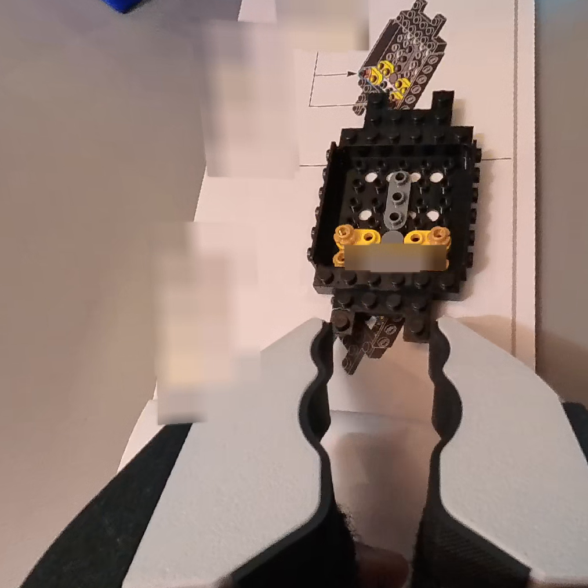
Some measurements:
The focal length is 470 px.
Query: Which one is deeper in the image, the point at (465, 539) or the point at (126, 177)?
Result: point at (126, 177)
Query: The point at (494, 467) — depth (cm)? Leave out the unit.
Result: 7.1
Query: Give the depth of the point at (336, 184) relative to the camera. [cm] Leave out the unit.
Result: 17.9
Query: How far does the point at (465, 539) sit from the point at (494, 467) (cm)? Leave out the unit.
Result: 1.5
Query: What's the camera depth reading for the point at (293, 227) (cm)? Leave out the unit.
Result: 18.5
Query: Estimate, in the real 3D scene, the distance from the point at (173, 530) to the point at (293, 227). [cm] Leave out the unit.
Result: 13.0
